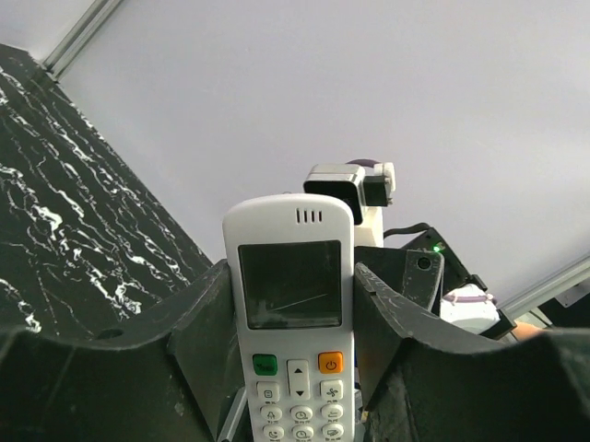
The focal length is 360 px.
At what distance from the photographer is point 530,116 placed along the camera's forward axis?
0.69m

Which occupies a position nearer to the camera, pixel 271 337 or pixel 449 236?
pixel 271 337

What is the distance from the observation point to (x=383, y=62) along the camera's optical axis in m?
0.69

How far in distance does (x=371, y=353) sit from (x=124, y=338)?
0.06 metres

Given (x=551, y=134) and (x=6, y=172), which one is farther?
(x=551, y=134)

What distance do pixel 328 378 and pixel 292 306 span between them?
35 mm

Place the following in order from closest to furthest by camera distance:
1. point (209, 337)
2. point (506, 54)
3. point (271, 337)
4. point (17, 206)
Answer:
point (209, 337)
point (271, 337)
point (17, 206)
point (506, 54)

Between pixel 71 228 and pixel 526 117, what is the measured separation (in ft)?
2.68

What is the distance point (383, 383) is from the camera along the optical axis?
0.08 meters

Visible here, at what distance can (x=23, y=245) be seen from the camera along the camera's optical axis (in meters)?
0.43

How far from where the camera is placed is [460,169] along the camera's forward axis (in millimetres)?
726

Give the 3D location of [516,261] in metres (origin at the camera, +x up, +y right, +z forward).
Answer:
(-0.080, 0.468, 0.757)

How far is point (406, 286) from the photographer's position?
22.1cm

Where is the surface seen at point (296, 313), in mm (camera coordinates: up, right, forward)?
(-32, 0, 130)

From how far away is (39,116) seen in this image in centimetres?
60.8

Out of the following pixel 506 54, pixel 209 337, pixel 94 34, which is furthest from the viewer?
pixel 94 34

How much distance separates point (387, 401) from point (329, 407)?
0.232 feet

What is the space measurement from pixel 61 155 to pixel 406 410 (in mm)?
681

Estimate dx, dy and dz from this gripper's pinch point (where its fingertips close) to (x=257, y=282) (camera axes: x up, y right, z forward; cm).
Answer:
(-0.1, -1.2, -2.1)

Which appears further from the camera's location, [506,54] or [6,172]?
[506,54]

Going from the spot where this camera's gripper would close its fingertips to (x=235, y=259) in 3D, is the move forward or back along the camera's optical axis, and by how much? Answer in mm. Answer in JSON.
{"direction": "back", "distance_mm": 22}

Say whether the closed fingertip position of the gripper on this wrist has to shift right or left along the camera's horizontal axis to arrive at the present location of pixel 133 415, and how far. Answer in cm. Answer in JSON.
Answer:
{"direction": "left", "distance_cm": 2.4}

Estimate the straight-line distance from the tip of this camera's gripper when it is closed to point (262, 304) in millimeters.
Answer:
24

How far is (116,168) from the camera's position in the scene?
69.9 centimetres

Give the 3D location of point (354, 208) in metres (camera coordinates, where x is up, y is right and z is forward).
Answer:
(0.011, 0.042, 0.261)

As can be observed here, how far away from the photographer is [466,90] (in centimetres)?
68.9

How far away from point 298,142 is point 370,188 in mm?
513
